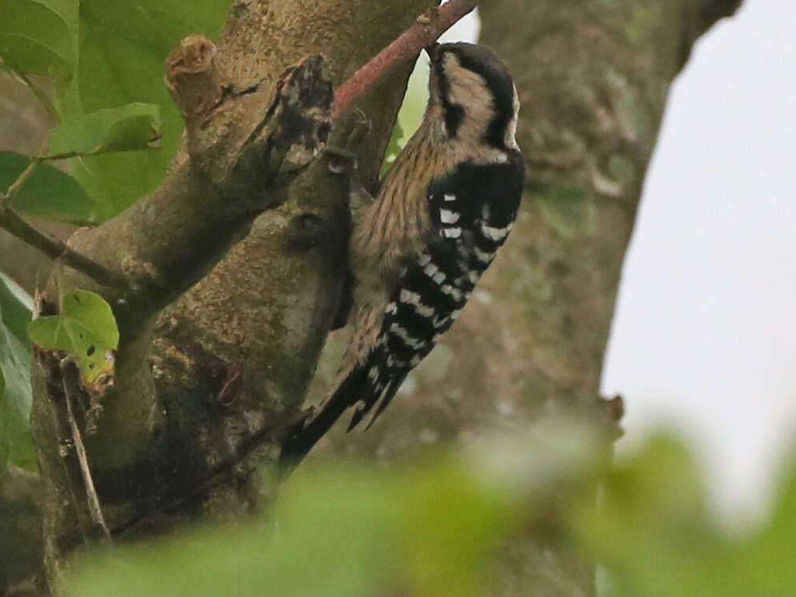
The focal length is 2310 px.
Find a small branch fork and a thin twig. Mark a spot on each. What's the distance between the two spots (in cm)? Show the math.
Small branch fork: at (417, 37), depth ≈ 69.7 cm
Thin twig: at (84, 463), depth ≈ 66.9 cm
Difference across the image ≈ 16.0 cm
Depth difference = 69.7 − 66.9 = 2.8 cm
Total distance = √(difference across the image² + depth difference²) = √(16.0² + 2.8²) = 16.2 cm
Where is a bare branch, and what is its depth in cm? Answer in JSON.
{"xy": [216, 176], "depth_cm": 62.9}
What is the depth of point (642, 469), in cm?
34.9
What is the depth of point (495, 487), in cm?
34.7
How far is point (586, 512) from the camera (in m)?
0.354
